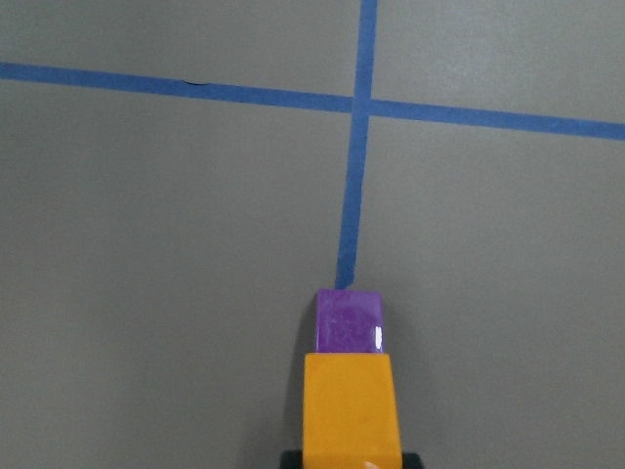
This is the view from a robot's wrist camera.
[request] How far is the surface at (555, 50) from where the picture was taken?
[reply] 263 millimetres
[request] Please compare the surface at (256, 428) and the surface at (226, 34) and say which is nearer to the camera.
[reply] the surface at (256, 428)
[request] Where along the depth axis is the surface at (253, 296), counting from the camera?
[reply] 238 millimetres
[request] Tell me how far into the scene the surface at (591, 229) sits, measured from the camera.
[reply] 245 millimetres
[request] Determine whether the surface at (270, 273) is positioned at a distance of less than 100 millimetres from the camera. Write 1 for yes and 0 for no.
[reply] 0
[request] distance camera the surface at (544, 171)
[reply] 250 millimetres
